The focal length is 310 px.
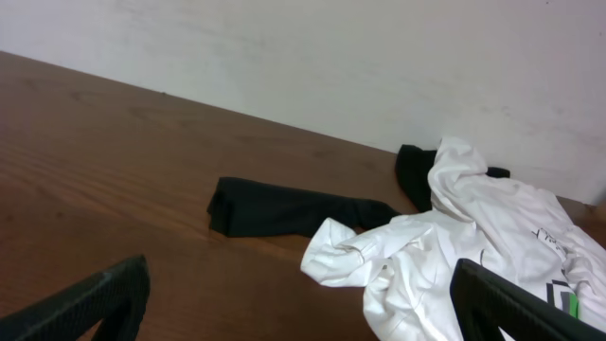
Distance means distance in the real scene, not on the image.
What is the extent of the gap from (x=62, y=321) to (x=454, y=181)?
1.534ft

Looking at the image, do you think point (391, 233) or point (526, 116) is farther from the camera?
point (526, 116)

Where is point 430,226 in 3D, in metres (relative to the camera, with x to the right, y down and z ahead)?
(0.147, 0.065, 0.345)

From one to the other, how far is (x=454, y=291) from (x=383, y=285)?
0.217m

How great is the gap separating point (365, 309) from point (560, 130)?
54.1cm

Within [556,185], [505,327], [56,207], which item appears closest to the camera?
[505,327]

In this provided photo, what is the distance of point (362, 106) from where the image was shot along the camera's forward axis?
1.929 ft

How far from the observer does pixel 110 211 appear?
0.323 m

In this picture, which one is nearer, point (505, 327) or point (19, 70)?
point (505, 327)

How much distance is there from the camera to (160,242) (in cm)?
30.3

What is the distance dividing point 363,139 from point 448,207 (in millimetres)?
252

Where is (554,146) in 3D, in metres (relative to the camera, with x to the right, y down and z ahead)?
(0.481, -0.043, 0.576)

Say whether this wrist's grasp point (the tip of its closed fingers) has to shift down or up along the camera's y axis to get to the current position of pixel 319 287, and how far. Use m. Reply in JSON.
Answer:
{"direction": "down", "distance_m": 0.081}

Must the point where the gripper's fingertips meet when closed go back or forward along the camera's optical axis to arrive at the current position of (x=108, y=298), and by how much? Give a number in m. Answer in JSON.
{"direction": "back", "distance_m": 0.019}

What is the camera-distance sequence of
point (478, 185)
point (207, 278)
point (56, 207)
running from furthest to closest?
point (478, 185) → point (56, 207) → point (207, 278)

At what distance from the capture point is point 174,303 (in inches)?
9.97

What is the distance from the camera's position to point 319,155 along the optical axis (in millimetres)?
538

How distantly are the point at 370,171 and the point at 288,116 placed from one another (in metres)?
0.202

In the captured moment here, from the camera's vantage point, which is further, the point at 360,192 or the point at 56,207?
the point at 360,192

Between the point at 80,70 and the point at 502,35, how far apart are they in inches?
31.42

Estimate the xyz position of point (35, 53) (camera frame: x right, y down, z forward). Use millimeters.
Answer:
(-542, -236, 623)

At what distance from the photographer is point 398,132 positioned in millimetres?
602

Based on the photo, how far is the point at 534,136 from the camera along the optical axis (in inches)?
22.50

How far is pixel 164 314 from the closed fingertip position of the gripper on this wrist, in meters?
0.202

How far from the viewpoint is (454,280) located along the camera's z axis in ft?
0.313

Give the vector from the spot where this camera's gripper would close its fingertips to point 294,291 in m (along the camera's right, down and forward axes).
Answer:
(-0.005, 0.081, 0.195)

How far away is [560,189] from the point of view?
61.5 centimetres
